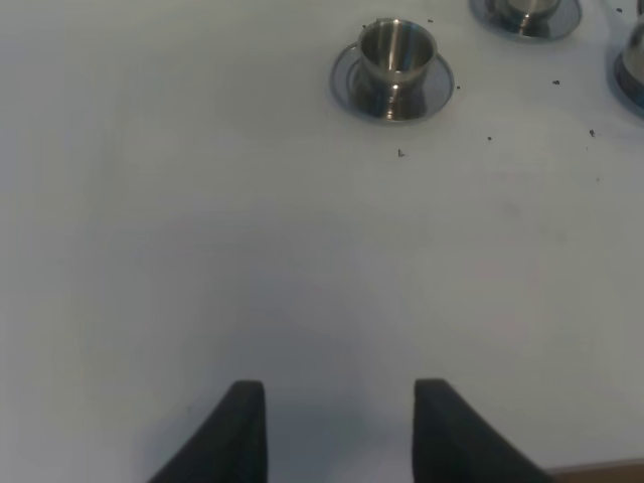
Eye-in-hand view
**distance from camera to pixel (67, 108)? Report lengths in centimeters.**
Approx. 48.9cm

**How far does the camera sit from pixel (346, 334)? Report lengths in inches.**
Approx. 15.2in

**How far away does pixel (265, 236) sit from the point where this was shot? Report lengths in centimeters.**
Approx. 42.7cm

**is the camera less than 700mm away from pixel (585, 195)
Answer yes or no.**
Yes

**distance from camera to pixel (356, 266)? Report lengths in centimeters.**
Approx. 41.5cm

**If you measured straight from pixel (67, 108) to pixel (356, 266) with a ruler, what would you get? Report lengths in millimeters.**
Approx. 268mm

